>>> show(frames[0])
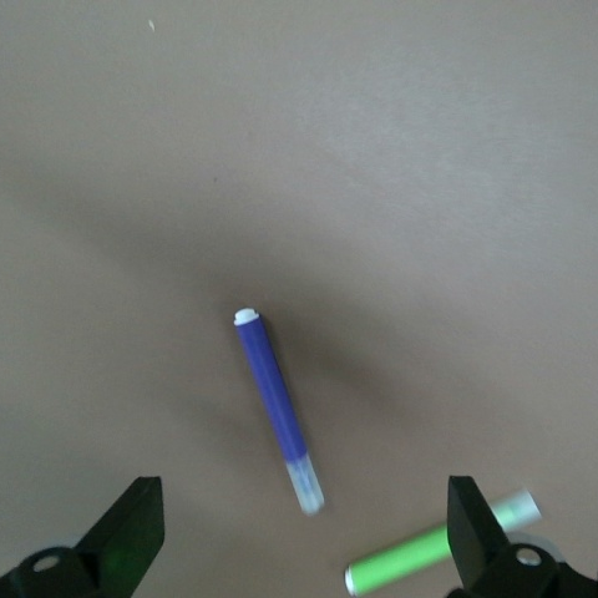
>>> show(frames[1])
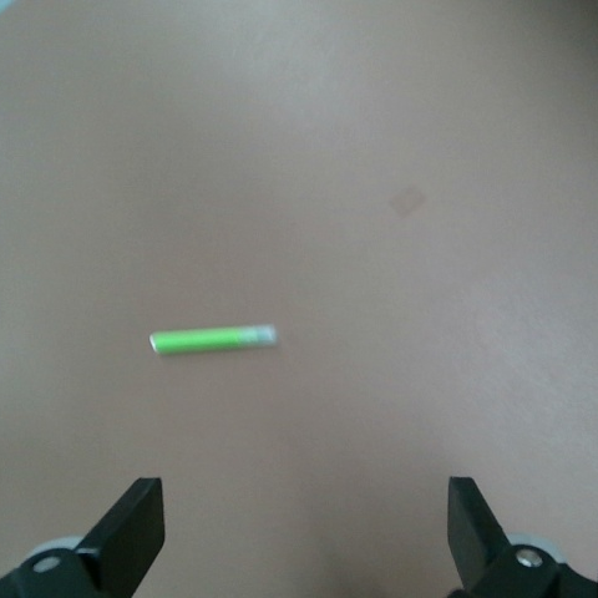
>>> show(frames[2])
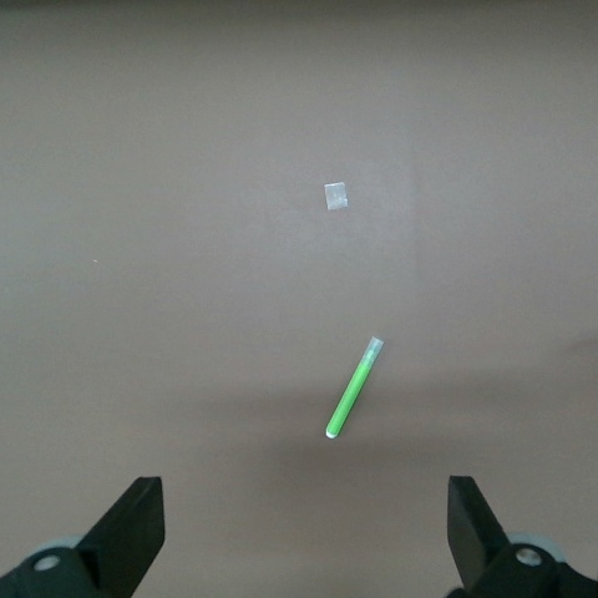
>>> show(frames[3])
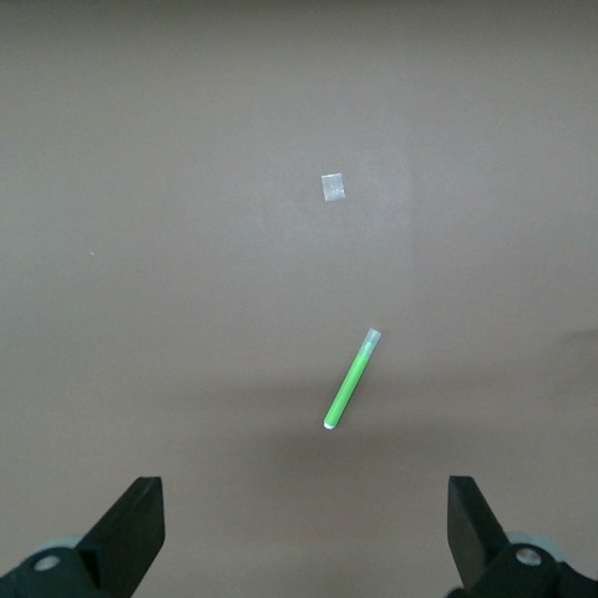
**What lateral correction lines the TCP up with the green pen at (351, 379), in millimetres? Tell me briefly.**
For the green pen at (351, 379): 28 millimetres right.

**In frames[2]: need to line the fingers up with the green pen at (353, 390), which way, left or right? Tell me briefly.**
Right!

